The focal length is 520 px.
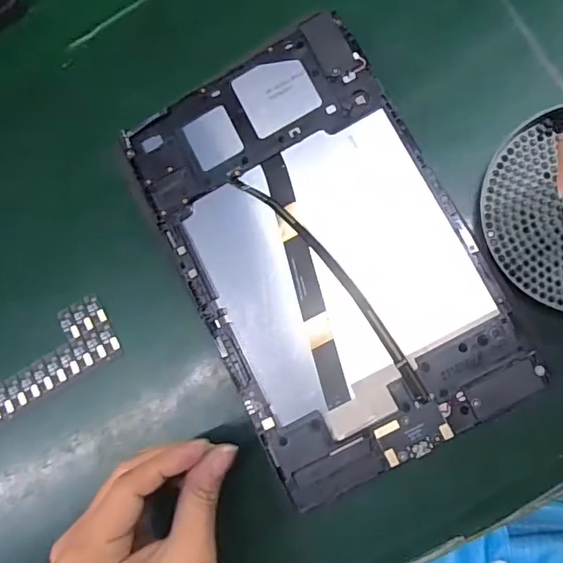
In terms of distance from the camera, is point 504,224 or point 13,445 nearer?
point 504,224

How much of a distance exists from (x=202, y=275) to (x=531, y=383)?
0.187 metres

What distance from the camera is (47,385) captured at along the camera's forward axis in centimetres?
34.7

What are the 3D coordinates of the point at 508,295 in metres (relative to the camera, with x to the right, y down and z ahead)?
(0.120, 0.007, 0.260)

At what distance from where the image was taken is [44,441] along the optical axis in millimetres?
356

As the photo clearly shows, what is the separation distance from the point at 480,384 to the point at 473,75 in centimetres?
17.8

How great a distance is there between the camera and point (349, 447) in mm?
272

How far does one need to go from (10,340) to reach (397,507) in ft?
0.867

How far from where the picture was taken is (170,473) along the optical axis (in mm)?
265

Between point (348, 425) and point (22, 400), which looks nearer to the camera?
point (348, 425)

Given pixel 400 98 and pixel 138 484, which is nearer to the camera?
pixel 138 484

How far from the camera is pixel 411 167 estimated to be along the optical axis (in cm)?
27.8

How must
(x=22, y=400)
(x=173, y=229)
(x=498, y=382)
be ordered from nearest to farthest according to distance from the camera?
(x=498, y=382), (x=173, y=229), (x=22, y=400)

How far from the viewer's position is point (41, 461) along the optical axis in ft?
1.162

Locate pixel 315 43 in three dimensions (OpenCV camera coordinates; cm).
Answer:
(2.1, -13.7, 29.5)

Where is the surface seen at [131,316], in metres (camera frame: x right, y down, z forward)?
(-0.107, 0.026, 0.393)

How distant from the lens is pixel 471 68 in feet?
0.960

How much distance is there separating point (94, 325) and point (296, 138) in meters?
0.173

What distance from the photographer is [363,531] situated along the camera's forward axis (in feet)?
0.951

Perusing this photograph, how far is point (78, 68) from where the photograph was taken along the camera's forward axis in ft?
1.181

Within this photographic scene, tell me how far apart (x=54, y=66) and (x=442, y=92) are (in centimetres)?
26.3

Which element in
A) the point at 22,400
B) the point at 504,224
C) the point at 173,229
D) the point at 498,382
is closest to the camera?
the point at 498,382

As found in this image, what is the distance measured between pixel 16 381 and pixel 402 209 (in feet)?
0.876
